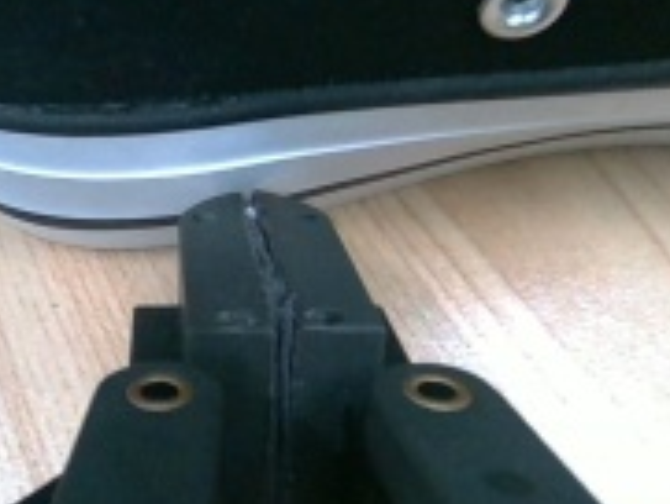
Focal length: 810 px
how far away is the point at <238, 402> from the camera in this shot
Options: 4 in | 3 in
3 in
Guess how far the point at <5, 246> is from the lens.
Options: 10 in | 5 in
5 in
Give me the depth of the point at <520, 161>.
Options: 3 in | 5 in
5 in
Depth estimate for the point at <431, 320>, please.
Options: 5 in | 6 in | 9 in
5 in
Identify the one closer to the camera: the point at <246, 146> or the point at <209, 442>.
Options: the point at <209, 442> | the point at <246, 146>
the point at <209, 442>
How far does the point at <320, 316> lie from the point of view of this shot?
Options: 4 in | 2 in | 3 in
3 in
